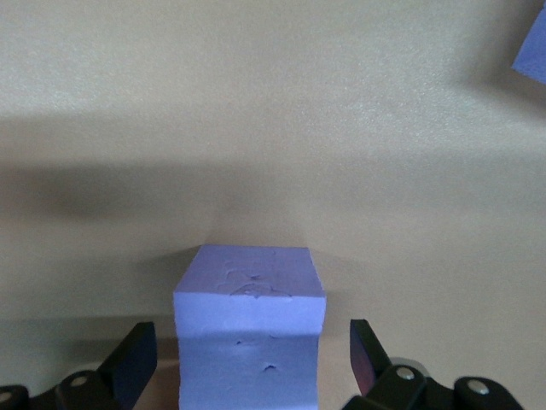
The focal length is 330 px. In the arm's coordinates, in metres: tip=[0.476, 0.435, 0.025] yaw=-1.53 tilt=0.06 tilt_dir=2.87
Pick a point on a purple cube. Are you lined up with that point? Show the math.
Purple cube: at (249, 329)
Where the gripper would land: (253, 326)
Offset right in the image ~ 0.002 m
Offset up in the image ~ 0.020 m
Image right, in the arm's axes = (cos(yaw), sin(yaw)) = (cos(-1.53), sin(-1.53)) = (0.041, -0.999)
Image up, in the arm's axes = (-sin(yaw), cos(yaw)) = (0.999, 0.041)
Move = offset right * image right + offset up * image up = 0.002 * (0.041, -0.999) + 0.020 * (0.999, 0.041) = (0.020, -0.001) m
Goal = tip + move = (0.476, 0.435) + (0.020, -0.001) = (0.496, 0.434) m
Distance to move = sqrt(0.020**2 + (-0.001)**2) = 0.02002 m
Lined up (within 0.02 m)? 0.02002 >= 0.02, so no
